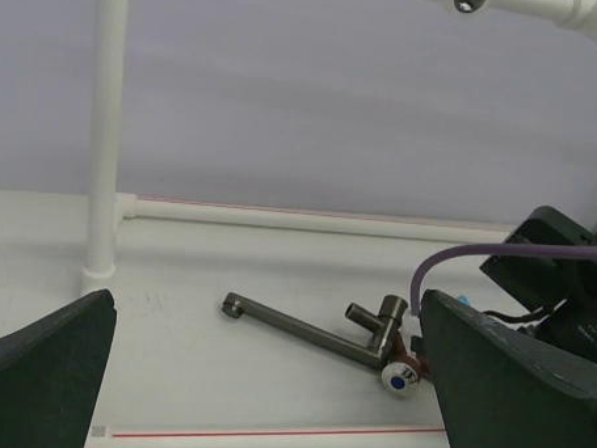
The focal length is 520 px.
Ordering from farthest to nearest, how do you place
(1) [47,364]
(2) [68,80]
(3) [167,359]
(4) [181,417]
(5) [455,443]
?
1. (2) [68,80]
2. (3) [167,359]
3. (4) [181,417]
4. (5) [455,443]
5. (1) [47,364]

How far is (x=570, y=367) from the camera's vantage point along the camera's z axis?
91mm

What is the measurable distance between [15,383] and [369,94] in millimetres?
726

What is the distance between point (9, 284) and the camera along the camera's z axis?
56.1cm

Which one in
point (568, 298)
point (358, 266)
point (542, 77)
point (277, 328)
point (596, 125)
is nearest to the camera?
point (568, 298)

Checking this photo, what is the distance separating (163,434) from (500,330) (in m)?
0.409

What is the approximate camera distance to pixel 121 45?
0.426 metres

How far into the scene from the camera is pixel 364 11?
0.696 metres

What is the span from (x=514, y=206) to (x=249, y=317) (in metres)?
0.599

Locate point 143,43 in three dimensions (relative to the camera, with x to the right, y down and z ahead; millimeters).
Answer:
(-197, -229, 651)

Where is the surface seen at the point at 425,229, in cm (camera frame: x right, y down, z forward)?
(20.9, 1.0, 86.2)

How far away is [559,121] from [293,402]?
0.669 meters

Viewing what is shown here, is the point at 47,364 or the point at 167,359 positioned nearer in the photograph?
the point at 47,364

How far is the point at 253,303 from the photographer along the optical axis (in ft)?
1.943

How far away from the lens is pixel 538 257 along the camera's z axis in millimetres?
379

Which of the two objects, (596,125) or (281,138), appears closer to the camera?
(281,138)

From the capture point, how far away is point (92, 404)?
0.428 feet

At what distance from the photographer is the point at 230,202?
816mm

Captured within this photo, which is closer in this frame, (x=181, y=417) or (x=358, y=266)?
(x=181, y=417)

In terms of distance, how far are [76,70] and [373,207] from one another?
0.506 m

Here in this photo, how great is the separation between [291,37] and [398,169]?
287mm

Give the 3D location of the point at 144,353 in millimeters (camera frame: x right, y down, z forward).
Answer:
(-160, 135, 524)

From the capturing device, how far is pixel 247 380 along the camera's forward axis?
524 millimetres
